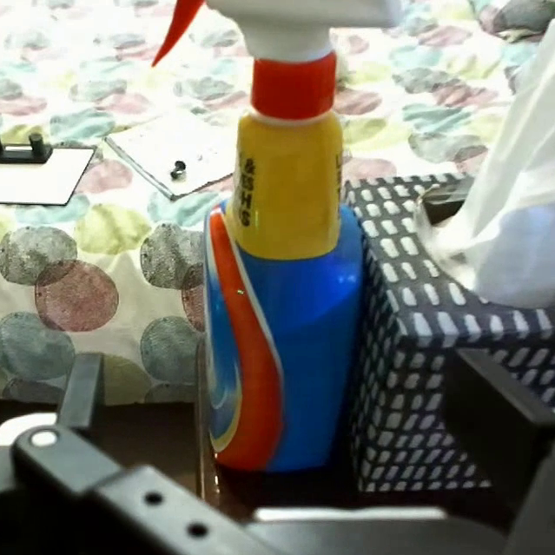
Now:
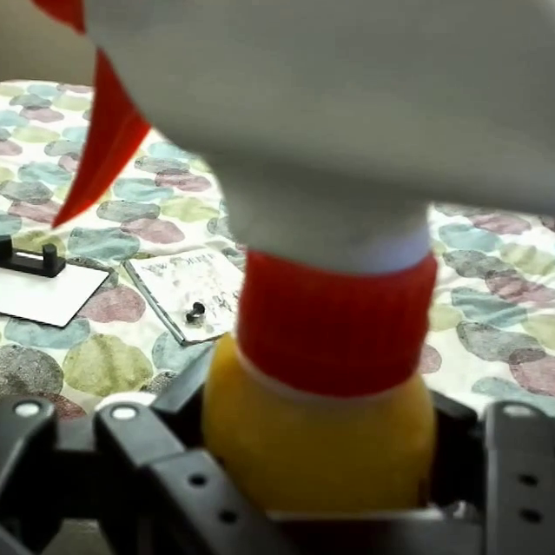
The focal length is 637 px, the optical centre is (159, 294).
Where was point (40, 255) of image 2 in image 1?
[28, 146]
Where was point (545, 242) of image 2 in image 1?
[485, 48]
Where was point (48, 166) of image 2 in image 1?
[11, 61]
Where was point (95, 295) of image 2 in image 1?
[86, 172]
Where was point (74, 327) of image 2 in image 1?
[74, 202]
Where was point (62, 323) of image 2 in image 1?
[64, 201]
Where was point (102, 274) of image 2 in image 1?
[88, 152]
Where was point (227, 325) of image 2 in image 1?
[208, 175]
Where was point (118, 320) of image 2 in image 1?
[112, 189]
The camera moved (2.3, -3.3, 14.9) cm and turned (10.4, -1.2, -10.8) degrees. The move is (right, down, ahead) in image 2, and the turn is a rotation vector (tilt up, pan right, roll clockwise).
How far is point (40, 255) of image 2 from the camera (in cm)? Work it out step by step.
Same point in image 1: (28, 146)
Lens distortion: small
With the camera's turn undone = (28, 146) rotated by (-10.4, 1.2, 10.8) degrees = (64, 244)
Parallax in x = 64 - 40 = 24 px
Pixels from centre = 64 - 159 = -95 px
Depth = (focal length * move right - pixels from centre * move ahead) / parallax = (637 * 2.3 - (-95) * 14.9) / 24 = (1465.1 - (-1415.5)) / 24 = 2880.6 / 24 = 120.0 cm
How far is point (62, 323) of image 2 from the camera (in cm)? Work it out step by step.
Same point in image 1: (64, 201)
Lens distortion: small
With the camera's turn undone = (64, 201) rotated by (-10.4, 1.2, 10.8) degrees = (87, 302)
Parallax in x = 87 - 62 = 25 px
Pixels from centre = 87 - 159 = -72 px
Depth = (focal length * move right - pixels from centre * move ahead) / parallax = (637 * 2.3 - (-72) * 14.9) / 25 = (1465.1 - (-1072.8)) / 25 = 2537.9 / 25 = 101.5 cm
